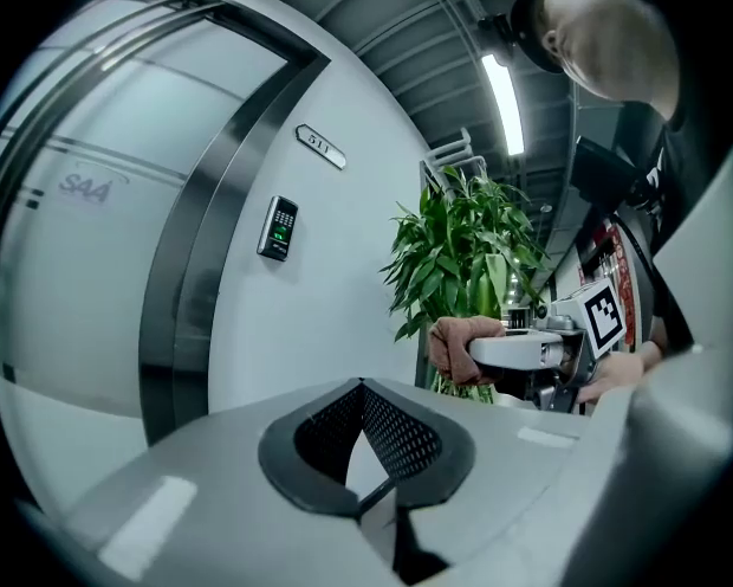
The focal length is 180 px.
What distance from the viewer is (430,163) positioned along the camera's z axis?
67.03 inches

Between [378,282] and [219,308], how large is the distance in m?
0.639

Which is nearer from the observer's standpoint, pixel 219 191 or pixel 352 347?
pixel 219 191

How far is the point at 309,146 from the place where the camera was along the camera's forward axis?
0.560m

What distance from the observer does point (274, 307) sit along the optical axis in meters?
0.472

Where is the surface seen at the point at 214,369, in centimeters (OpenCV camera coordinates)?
(-36.8, 18.6, 33.3)

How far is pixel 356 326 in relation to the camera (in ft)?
2.330

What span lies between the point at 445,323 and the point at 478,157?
93.05 inches

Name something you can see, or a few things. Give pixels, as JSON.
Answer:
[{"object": "strip light", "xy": [500, 105]}]

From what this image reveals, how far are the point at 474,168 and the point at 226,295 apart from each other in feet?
8.412

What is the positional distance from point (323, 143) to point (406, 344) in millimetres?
1095

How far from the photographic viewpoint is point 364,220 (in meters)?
0.783

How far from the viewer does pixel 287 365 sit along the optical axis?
0.484 m

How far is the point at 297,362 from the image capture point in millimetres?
507

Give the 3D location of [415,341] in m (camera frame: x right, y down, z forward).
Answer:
(0.317, 0.309, 1.109)

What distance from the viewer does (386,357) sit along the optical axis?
2.796ft

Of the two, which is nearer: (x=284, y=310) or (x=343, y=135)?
(x=284, y=310)

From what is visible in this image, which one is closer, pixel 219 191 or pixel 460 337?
pixel 460 337
